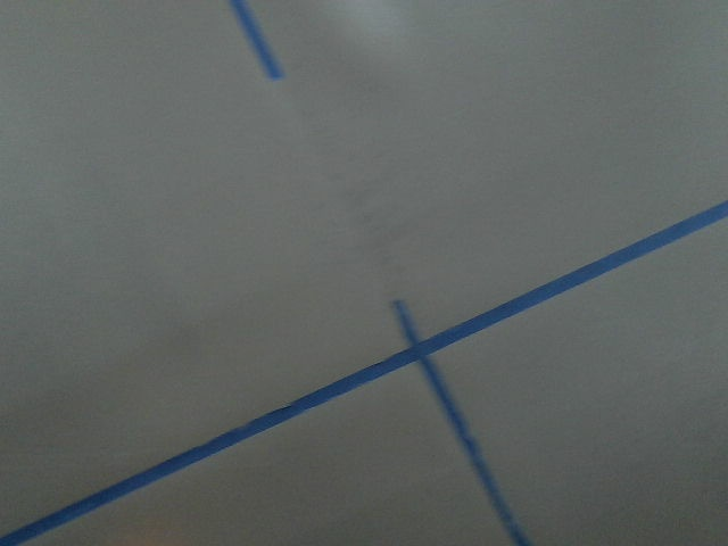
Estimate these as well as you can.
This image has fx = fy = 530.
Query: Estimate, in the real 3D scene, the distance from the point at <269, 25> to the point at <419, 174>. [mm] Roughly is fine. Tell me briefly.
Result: Estimated: 144 mm.
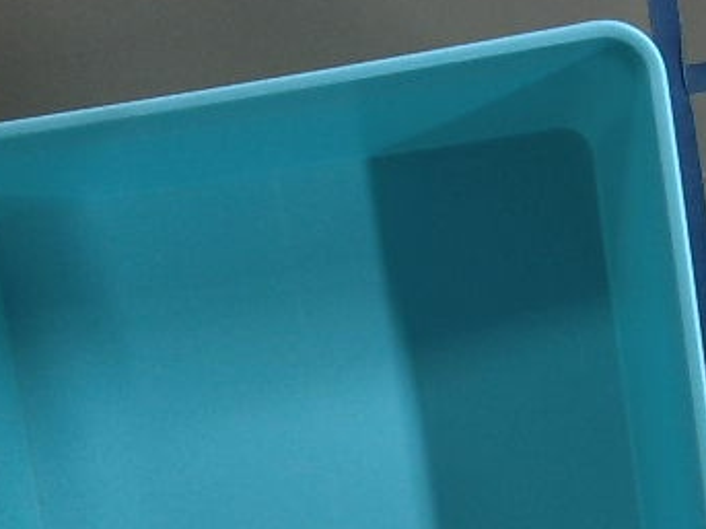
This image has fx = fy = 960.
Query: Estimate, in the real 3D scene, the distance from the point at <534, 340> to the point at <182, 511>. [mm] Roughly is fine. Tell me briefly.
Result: Estimated: 143 mm.
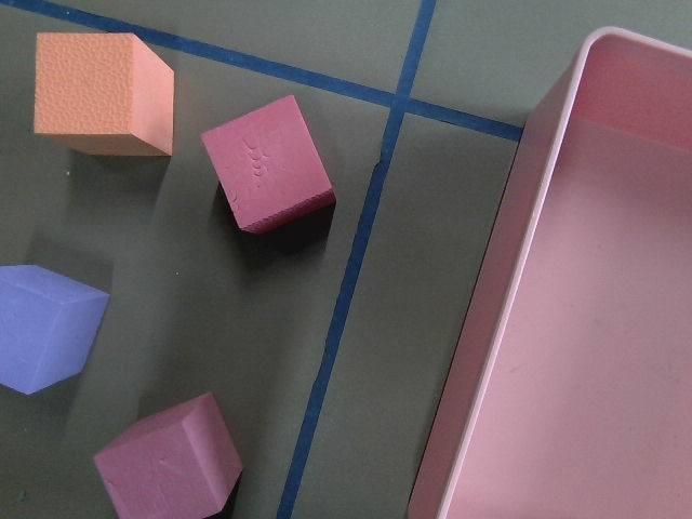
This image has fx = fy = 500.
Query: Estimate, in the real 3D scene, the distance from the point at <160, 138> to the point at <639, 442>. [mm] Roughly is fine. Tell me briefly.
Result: Estimated: 387 mm.
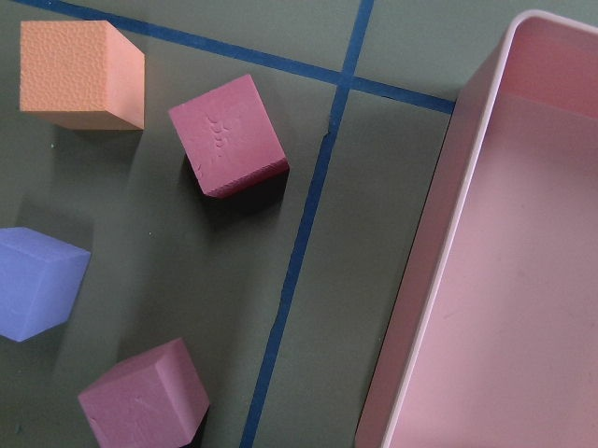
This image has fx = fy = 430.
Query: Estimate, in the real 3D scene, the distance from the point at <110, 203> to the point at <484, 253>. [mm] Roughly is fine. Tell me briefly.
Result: Estimated: 299 mm.
